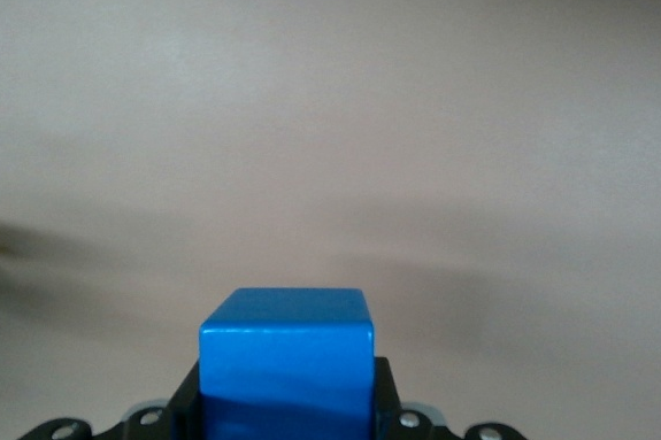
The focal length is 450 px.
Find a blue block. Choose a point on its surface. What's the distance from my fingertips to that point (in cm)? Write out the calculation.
Where the fingertips would meet: pixel (296, 380), depth ≈ 16.4 cm
Blue block: pixel (285, 352), depth ≈ 12.9 cm
Ahead = object depth - fingertip depth = 12.9 - 16.4 = -3.5 cm
Right of the fingertips ≈ -0.1 cm
Down from the fingertips ≈ -2.1 cm
Total distance = sqrt(ahead^2 + right^2 + down^2) = sqrt((-3.5)^2 + (-0.1)^2 + (-2.1)^2) = 4.1 cm
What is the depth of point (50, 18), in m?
0.368
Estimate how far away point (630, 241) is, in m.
0.377
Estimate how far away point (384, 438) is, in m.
0.106
